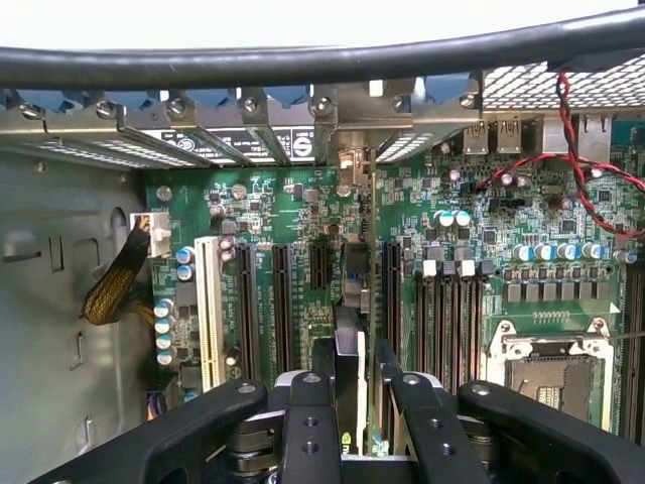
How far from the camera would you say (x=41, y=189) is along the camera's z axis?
148 millimetres

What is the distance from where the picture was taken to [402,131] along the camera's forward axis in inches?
4.78

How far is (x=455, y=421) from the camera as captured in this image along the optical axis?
86mm

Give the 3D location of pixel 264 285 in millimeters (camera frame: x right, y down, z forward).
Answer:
(-33, 22, 227)

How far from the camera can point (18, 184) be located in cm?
13.6

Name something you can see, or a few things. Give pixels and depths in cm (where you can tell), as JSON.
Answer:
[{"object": "motherboard", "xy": [273, 202], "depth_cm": 22.3}, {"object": "bracket openings", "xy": [302, 131], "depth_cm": 12.7}, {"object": "gpu", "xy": [348, 301]}]

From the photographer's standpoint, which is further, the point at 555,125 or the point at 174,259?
the point at 174,259

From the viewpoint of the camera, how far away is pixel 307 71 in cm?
7.3

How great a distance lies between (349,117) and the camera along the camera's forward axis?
113 mm

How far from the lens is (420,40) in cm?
7.0

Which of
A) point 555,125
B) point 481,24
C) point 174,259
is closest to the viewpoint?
point 481,24

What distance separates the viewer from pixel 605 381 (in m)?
0.235

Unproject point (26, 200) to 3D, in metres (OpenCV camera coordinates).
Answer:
(-0.106, -0.017, 0.140)

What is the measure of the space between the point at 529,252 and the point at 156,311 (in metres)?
0.211

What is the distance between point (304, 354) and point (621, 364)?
0.624ft

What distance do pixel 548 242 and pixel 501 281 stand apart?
0.115 feet
